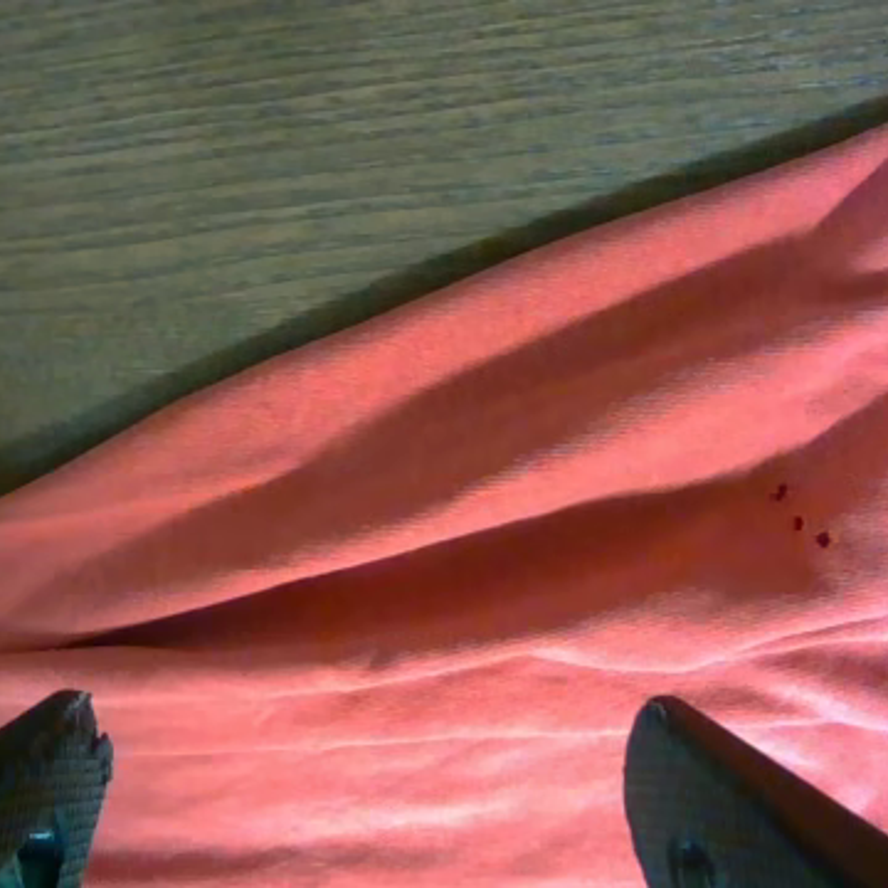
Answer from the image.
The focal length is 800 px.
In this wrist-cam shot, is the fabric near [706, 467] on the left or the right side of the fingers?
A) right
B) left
A
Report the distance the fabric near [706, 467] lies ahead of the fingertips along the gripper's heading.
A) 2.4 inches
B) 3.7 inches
B
